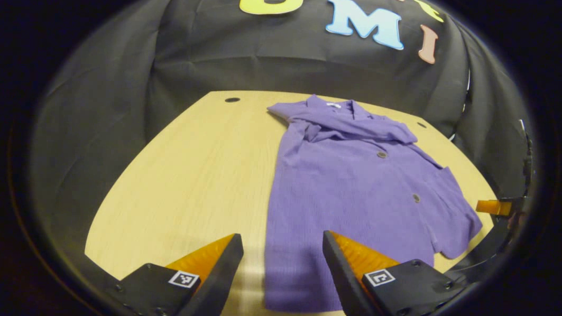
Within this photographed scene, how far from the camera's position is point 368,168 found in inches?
11.53

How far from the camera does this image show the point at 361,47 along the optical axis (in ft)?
1.828

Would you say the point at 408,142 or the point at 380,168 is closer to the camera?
the point at 380,168

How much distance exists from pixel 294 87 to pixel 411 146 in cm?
58.0

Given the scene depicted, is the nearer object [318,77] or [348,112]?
[348,112]

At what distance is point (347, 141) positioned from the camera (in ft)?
1.217

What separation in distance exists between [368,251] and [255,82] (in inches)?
32.54

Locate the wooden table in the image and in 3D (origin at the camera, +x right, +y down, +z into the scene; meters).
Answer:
(193, 172), at (-0.152, 0.026, 0.266)

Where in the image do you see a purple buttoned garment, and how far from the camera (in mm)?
(357, 193), 241 mm

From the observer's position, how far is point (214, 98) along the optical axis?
2.091 feet

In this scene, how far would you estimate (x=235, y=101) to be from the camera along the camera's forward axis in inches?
23.20

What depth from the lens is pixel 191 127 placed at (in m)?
0.408

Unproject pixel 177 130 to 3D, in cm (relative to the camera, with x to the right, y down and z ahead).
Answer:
(-27.9, -8.8, 39.0)

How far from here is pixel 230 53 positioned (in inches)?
25.40

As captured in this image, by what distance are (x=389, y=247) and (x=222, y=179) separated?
273 millimetres

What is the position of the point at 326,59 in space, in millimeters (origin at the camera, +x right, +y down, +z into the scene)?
(206, -512, 629)

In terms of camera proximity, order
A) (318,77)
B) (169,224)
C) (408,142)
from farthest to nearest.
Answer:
(318,77)
(408,142)
(169,224)

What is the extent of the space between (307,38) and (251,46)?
261mm

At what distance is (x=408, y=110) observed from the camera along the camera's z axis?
74.4 cm
